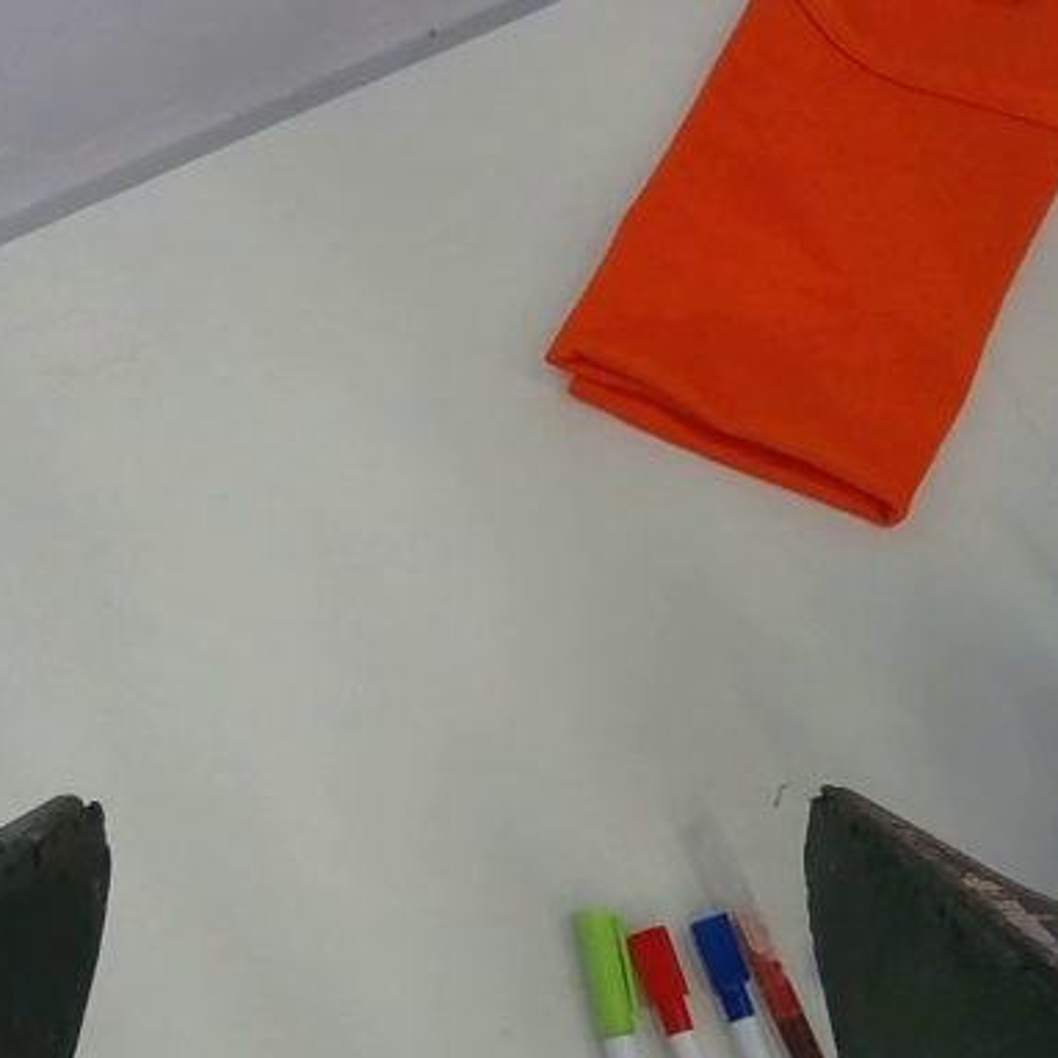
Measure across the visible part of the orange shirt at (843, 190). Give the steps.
Physical size: about 15.1 cm
Opposite edges: (689, 117), (1016, 273)
Size in the image = sqrt((1016 - 689)^2 + (273 - 117)^2) = 362 px
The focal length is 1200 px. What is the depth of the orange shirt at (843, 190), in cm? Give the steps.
Depth = focal length * physical size / size in the image = 1200 * 15.1 / 362 = 50.1 cm
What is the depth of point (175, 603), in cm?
45.9
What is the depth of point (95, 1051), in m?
0.39
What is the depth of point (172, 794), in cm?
42.7
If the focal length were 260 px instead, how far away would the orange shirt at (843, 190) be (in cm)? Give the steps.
Depth = focal length * physical size / size in the image = 260 * 15.1 / 362 = 10.8 cm
